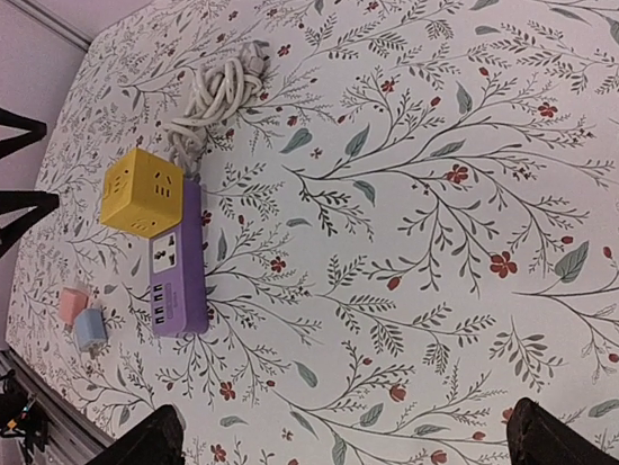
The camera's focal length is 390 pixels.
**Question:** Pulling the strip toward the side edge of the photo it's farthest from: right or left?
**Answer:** right

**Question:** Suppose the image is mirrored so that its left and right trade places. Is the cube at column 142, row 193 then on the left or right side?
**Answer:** right

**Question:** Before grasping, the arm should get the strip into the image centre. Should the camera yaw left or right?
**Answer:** left

